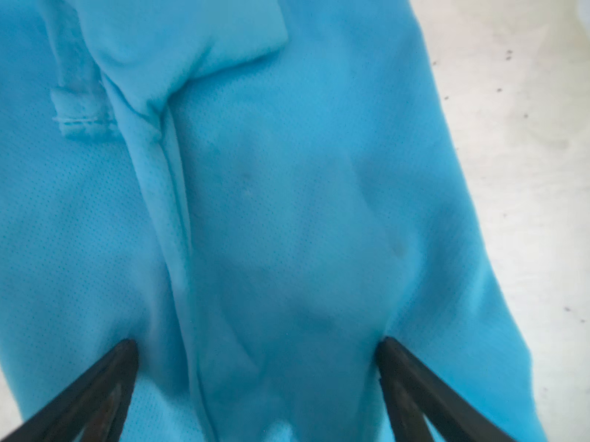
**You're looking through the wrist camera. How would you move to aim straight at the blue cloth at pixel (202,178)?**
You'd go 2.2 centimeters left and 5.6 centimeters up.

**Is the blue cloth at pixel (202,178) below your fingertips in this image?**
No.

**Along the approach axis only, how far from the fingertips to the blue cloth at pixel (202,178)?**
2.8 centimeters from the fingertips.

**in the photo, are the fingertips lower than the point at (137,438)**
No.

